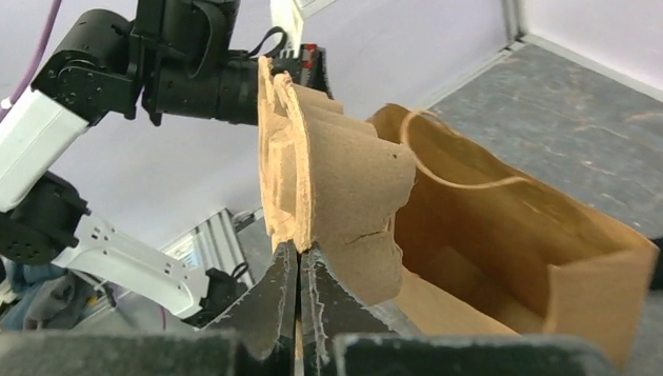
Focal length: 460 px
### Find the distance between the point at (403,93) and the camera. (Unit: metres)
I'd say 0.984 m.

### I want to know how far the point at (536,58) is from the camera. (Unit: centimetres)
That's 90.0 cm.

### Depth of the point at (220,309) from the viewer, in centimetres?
I'd estimate 63.6 cm.

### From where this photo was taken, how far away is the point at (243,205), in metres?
Roughly 0.994 m from the viewpoint.

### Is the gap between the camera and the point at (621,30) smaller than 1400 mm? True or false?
true

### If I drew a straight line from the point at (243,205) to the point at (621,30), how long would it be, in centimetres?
Close to 75.7 cm.

